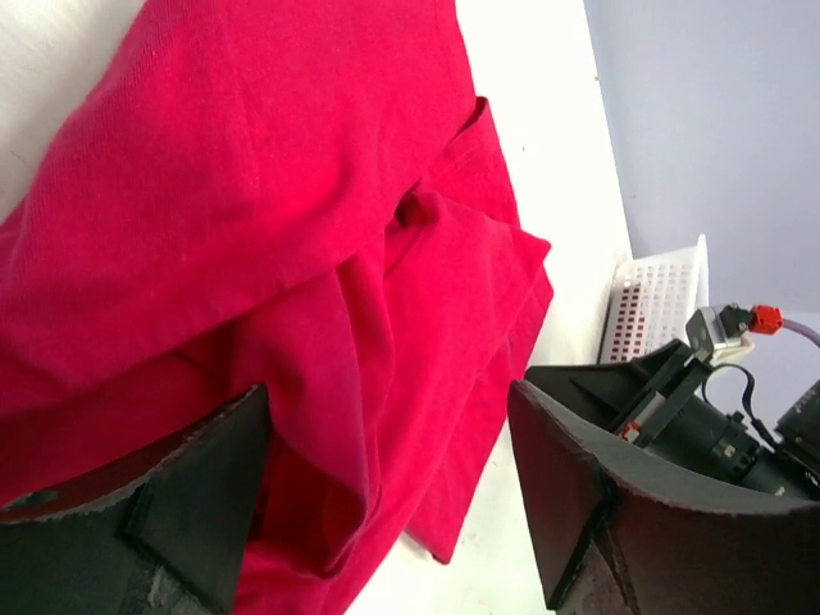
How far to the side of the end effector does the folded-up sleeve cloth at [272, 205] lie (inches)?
1.4 inches to the left.

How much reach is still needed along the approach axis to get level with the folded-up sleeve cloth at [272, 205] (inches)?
1.8 inches.

